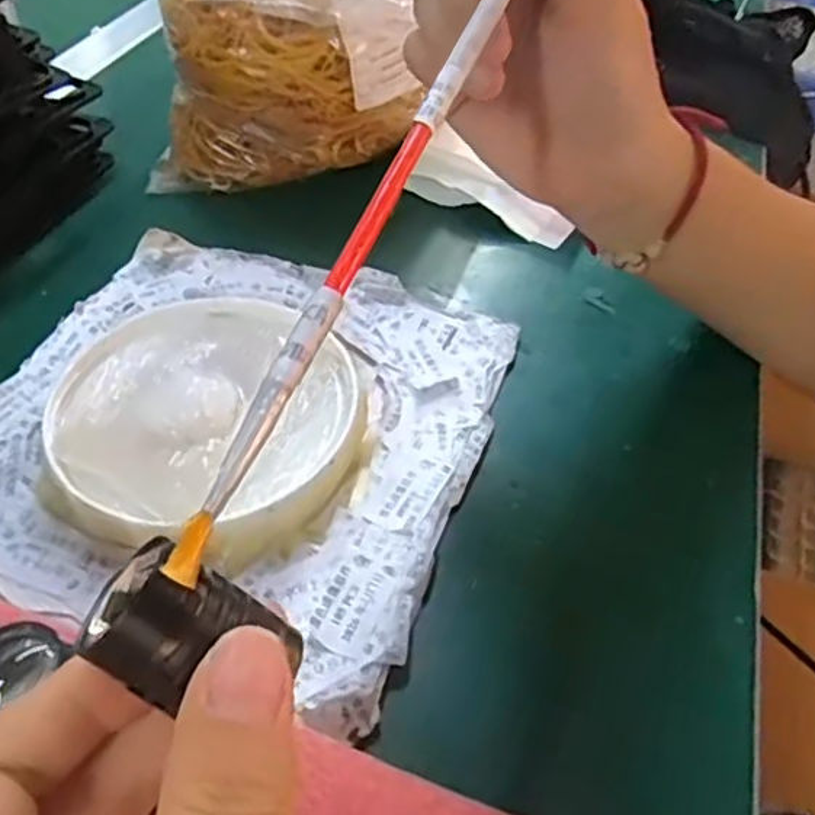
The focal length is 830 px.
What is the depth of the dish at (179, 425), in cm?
32.9
